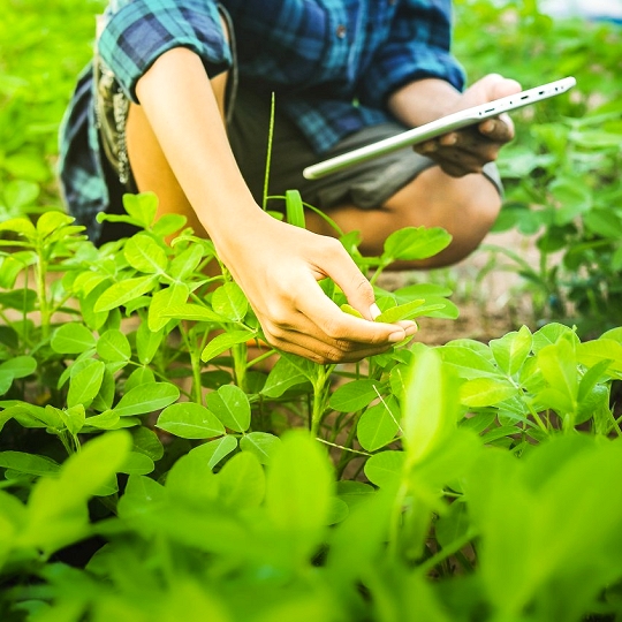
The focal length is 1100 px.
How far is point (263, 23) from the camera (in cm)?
114.0
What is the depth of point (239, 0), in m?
1.112
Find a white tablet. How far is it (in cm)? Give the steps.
Pixel: (439, 128)
Opposite edges: (303, 174), (575, 80)
Size in the image = sqrt((575 - 303)^2 + (174 - 80)^2) = 288 px
Actual size: about 23.0 cm
Distance from the camera = focal length * actual size / size in the image = 1100 * 23.0 / 288 = 87.8 cm
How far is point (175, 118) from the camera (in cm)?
84.5
